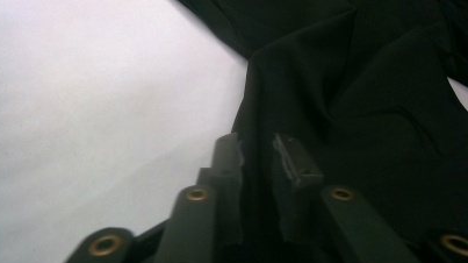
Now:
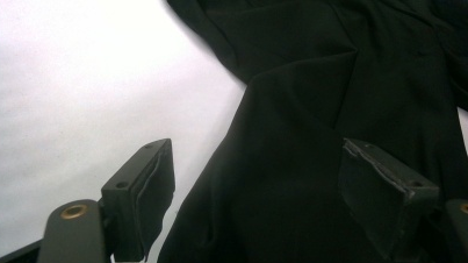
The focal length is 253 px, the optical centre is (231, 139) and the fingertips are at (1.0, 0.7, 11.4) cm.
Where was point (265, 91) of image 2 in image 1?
[268, 66]
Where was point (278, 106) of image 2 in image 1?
[281, 80]
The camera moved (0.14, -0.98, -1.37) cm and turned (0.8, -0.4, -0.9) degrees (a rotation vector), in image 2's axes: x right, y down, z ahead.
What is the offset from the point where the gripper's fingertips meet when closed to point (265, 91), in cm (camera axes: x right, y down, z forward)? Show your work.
In image 1: (268, 66)
Lens distortion: small
Corrected for the turn = (268, 66) rotated by (-0.8, 0.4, 0.9) degrees = (271, 70)
Shift in y = 70 − 91 = -21 px
Pixels from centre = 70 − 139 = -69 px
Depth = (focal length × move down − pixels from centre × move ahead) / shift = (253 × (-0.98) − (-69) × (-1.37)) / (-21) = (-247.94 − 94.53) / (-21) = -342.47 / (-21) = 16.3 cm
Right of the camera = (x − centre x) × depth / focal length = (265 − 231) × 16.3 / 253 = 2.2 cm
Down from the camera = (y − centre y) × depth / focal length = (91 − 139) × 16.3 / 253 = -3.1 cm
Offset = (right, down, depth) − fingertips = (2.2, -3.1, 16.3) − (1.0, 0.7, 11.4) = (1.2, -3.8, 4.9) cm
If I closed now, would that point be between the fingertips? no
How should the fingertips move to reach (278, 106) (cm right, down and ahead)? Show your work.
In image 1: (281, 80)
Lens distortion: small
Corrected for the turn = (281, 80) rotated by (-0.8, 0.4, 0.9) degrees = (284, 84)
Shift in y = 84 − 106 = -22 px
Pixels from centre = 84 − 139 = -55 px
Depth = (focal length × move down − pixels from centre × move ahead) / shift = (253 × (-0.98) − (-55) × (-1.37)) / (-22) = (-247.94 − 75.35) / (-22) = -323.29 / (-22) = 14.7 cm
Right of the camera = (x − centre x) × depth / focal length = (278 − 231) × 14.7 / 253 = 2.7 cm
Down from the camera = (y − centre y) × depth / focal length = (106 − 139) × 14.7 / 253 = -1.9 cm
Offset = (right, down, depth) − fingertips = (2.7, -1.9, 14.7) − (1.0, 0.7, 11.4) = (1.7, -2.6, 3.3) cm
If I closed now, would that point be between the fingertips? no
